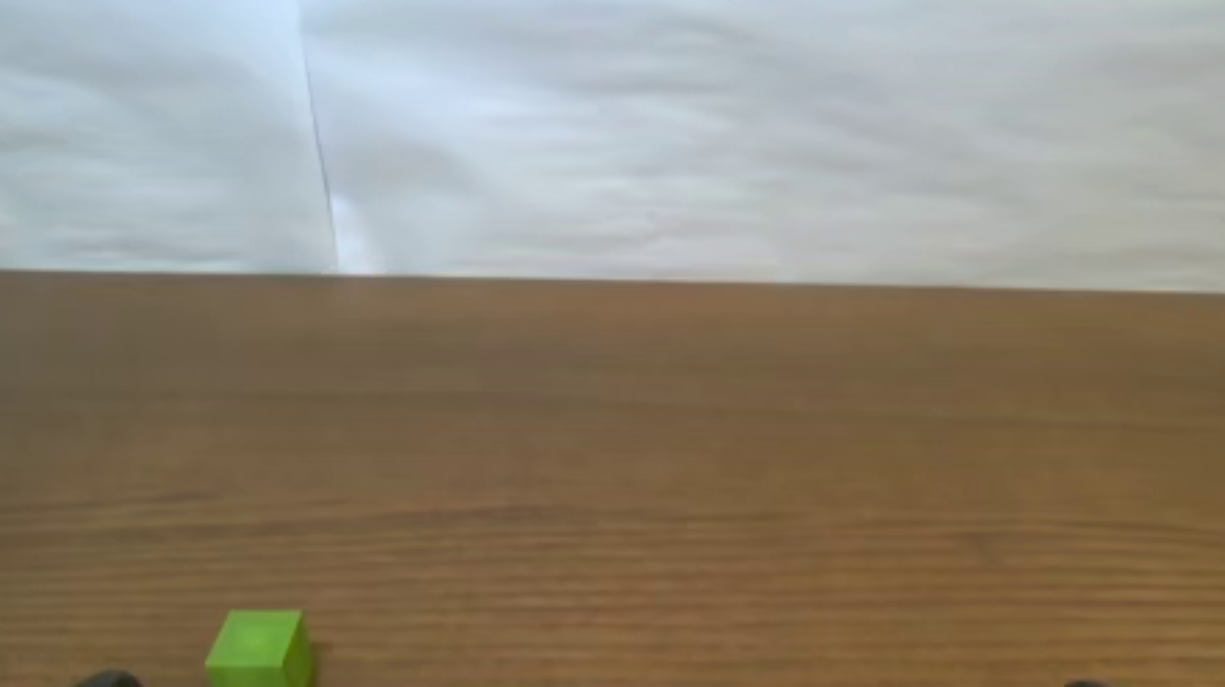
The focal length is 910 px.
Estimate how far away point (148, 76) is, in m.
0.583
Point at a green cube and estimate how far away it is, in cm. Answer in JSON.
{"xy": [261, 660], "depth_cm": 30.7}
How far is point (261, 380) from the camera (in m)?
0.522
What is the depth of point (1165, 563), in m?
0.381
